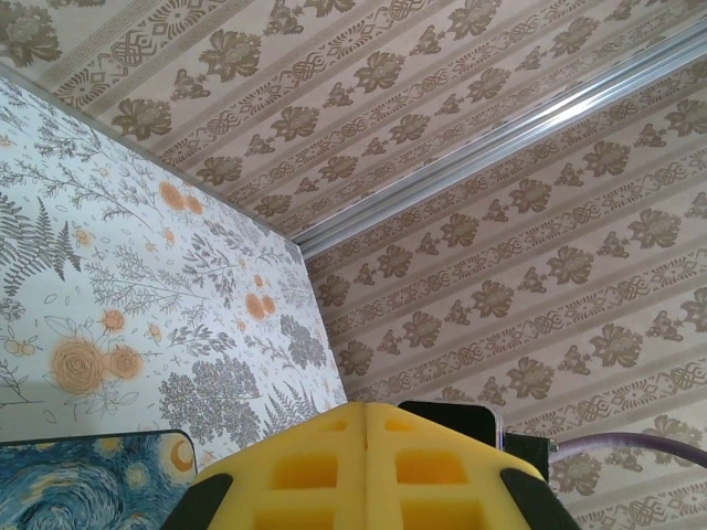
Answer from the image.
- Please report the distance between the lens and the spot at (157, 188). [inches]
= 20.5
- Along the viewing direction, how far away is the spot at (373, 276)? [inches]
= 32.9
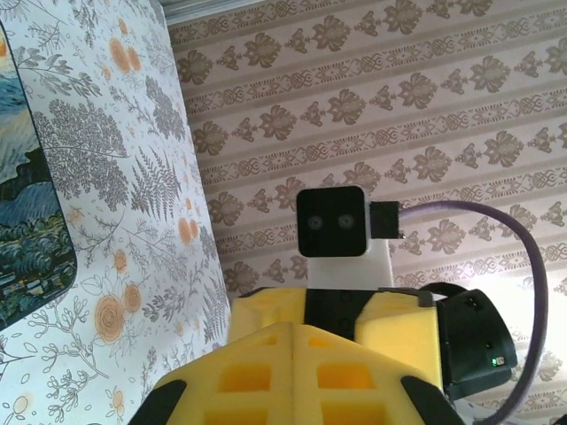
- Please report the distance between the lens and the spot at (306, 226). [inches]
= 8.0
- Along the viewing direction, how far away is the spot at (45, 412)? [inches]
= 8.4
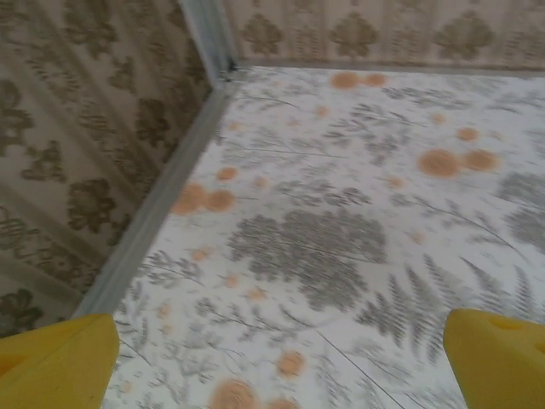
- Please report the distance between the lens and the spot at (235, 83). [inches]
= 20.4
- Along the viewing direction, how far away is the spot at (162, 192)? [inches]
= 16.0
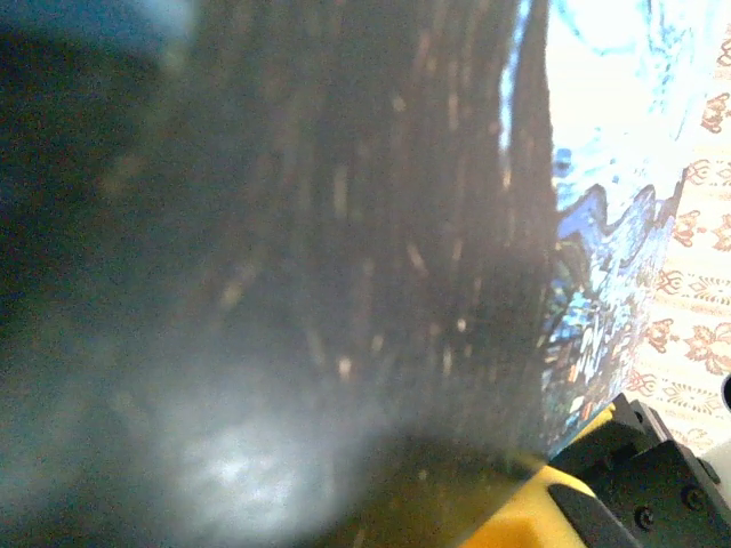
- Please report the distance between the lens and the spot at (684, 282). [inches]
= 22.1
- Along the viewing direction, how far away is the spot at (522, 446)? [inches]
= 2.6
